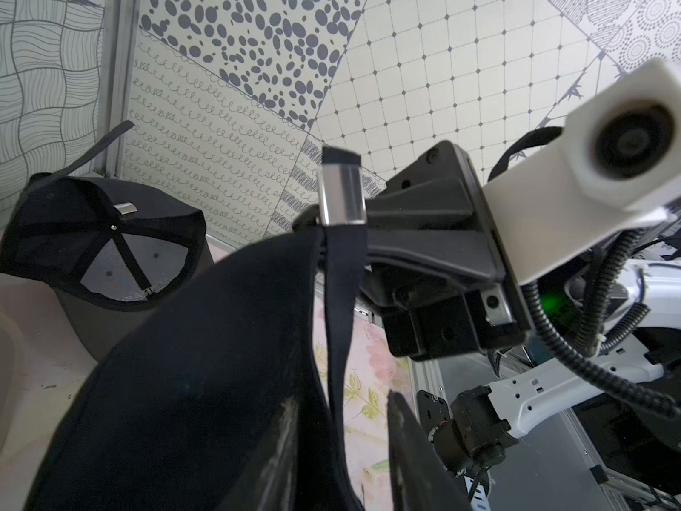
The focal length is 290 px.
* **tool-frame planar end effector move to the strap seen at x=340, y=309:** Left: 0 inches, up: 1 inch.
